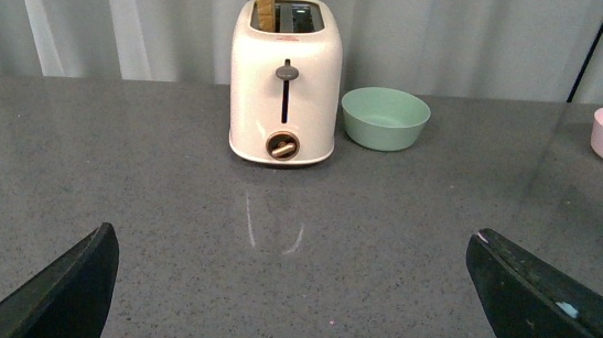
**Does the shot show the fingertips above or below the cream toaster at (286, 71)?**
below

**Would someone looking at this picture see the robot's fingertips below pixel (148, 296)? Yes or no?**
no

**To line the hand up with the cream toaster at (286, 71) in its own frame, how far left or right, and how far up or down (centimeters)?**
right by 2.9 centimetres; down by 8.9 centimetres

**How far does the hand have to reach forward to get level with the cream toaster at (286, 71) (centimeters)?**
approx. 36.0 centimetres

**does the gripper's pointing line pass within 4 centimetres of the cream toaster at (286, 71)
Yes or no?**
no

